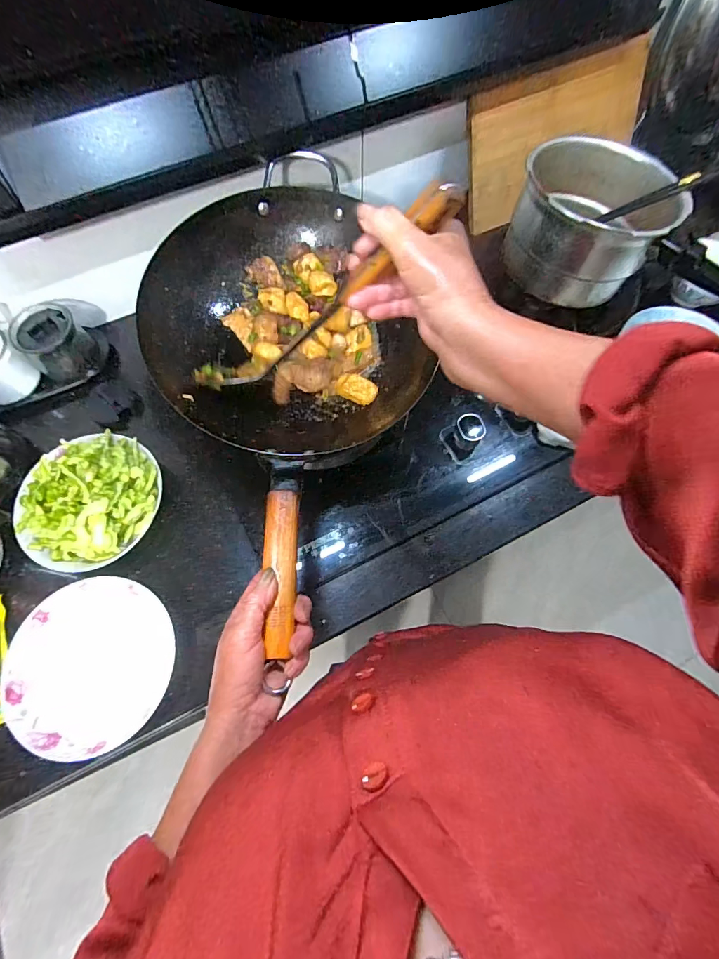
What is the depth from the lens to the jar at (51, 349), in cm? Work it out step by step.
Opposite edges: (28, 308), (91, 376)
True span across the line of sight ≈ 13.1 cm
Span in pixels = √((91 - 28)² + (376 - 308)²) = 93 px
Focal length ≈ 420 px
Depth = focal length · true span / span in pixels = 420 · 13.1 / 93 = 59.2 cm
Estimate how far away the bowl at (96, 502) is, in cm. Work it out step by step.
Opposite edges: (14, 501), (161, 501)
True span across the line of sight ≈ 17.7 cm
Span in pixels = 161 - 14 = 147 px
Depth = focal length · true span / span in pixels = 420 · 17.7 / 147 = 50.6 cm
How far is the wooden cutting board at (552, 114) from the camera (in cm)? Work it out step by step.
Opposite edges: (649, 34), (473, 234)
True span across the line of sight ≈ 42.7 cm
Span in pixels = √((649 - 473)² + (234 - 34)²) = 266 px
Depth = focal length · true span / span in pixels = 420 · 42.7 / 266 = 67.4 cm
